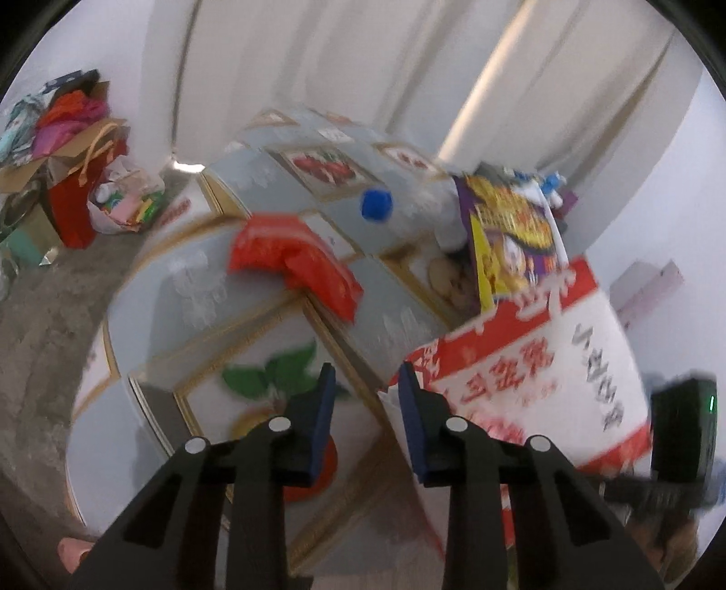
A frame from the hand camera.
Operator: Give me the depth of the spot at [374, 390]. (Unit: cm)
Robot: 16.9 centimeters
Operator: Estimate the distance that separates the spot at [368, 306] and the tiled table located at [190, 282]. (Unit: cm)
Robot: 12.7 centimeters
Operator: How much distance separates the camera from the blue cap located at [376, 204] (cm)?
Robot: 22.9 centimeters
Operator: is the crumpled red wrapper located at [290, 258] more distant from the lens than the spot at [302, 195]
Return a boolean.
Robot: False
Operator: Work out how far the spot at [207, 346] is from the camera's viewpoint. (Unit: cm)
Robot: 14.1 centimeters
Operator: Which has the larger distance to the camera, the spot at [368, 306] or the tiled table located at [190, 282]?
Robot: The spot at [368, 306]
